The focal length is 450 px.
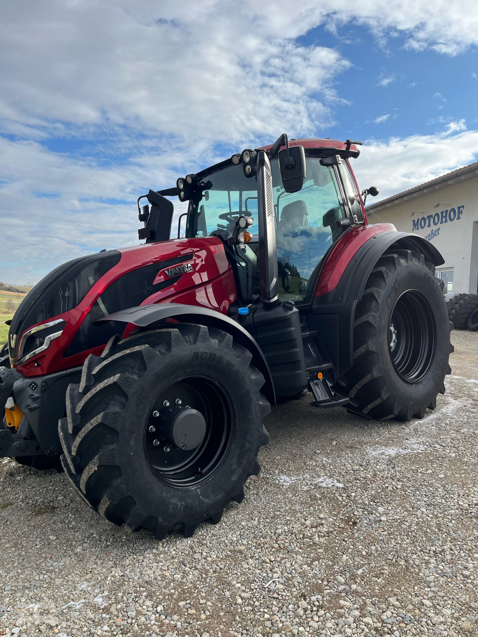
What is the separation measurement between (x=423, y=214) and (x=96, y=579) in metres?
16.1

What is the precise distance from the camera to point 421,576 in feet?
6.72

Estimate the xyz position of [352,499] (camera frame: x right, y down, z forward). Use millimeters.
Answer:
(694, 1105, 2762)

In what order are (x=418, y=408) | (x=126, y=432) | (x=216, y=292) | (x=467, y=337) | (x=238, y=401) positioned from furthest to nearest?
(x=467, y=337) > (x=418, y=408) > (x=216, y=292) > (x=238, y=401) > (x=126, y=432)

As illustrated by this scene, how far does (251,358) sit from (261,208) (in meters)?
1.16

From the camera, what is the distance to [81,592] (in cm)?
201

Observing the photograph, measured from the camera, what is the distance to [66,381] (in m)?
2.58

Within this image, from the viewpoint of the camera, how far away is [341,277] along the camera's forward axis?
3.74 metres

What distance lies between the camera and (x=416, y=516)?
2531mm

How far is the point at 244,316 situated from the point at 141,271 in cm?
86

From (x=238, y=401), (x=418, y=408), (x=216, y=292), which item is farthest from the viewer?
(x=418, y=408)

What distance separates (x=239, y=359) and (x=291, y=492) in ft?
3.11

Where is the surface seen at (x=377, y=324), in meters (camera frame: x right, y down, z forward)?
(1.14, 0.05, 3.72)

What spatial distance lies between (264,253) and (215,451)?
1.44 m

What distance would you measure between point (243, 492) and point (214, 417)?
47cm

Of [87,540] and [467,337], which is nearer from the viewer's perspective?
[87,540]

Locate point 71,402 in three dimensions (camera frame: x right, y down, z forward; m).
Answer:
(-0.85, 0.42, 2.28)

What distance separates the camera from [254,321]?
10.9 ft

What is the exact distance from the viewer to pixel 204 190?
400cm

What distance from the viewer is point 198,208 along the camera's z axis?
407 cm

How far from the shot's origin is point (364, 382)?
148 inches

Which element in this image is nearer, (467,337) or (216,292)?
(216,292)

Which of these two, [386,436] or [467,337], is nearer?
[386,436]
